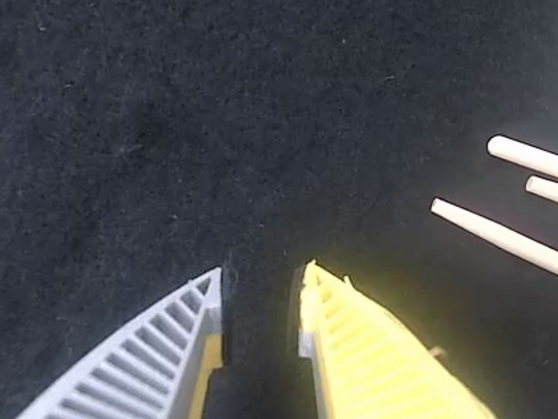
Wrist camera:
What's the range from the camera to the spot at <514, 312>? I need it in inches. About 6.2 in
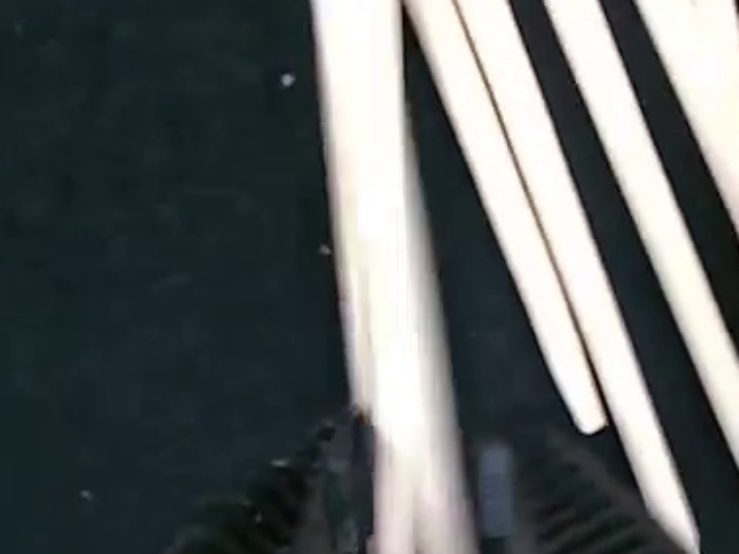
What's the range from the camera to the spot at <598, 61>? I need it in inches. About 4.5 in
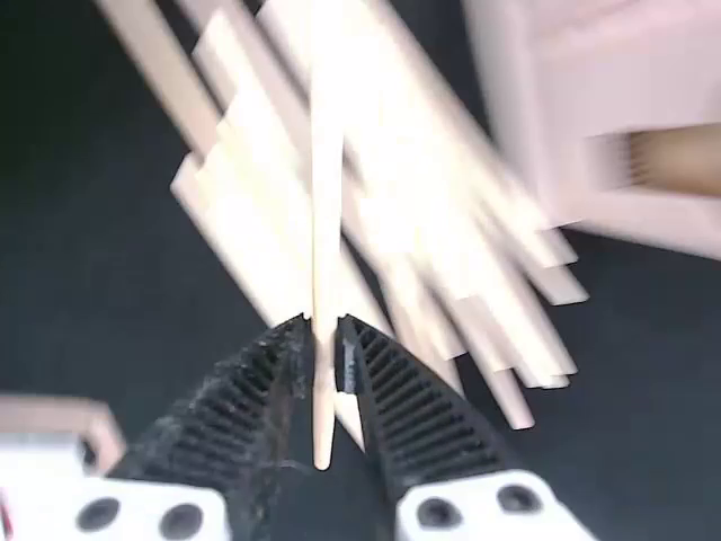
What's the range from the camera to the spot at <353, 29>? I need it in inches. About 8.2 in
